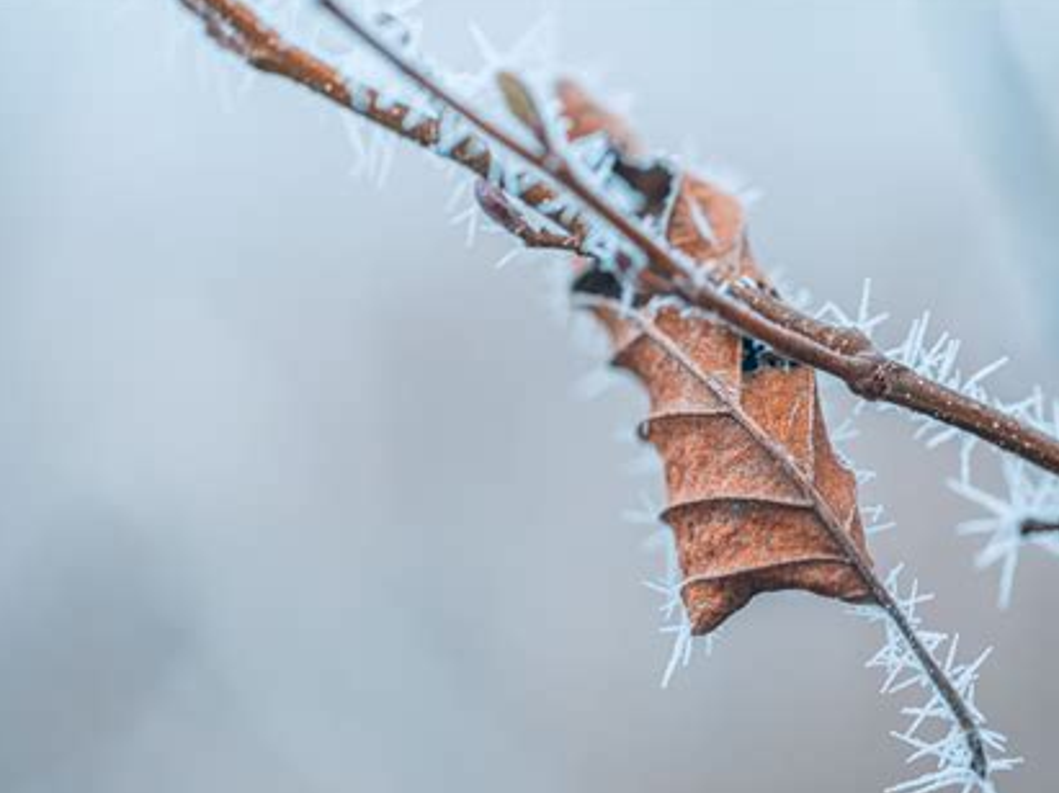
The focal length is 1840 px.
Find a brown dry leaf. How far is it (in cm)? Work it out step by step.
Location: (738, 436)
Opposite edges: (588, 106), (779, 585)
Size in pixels = sqrt((779 - 588)**2 + (585 - 106)**2) = 516 px
True size ~ 4.0 cm
Distance = focal length * true size / size in pixels = 1840 * 4.0 / 516 = 14.3 cm
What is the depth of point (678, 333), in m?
0.149
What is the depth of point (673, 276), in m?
0.120
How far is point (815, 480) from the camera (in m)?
0.141
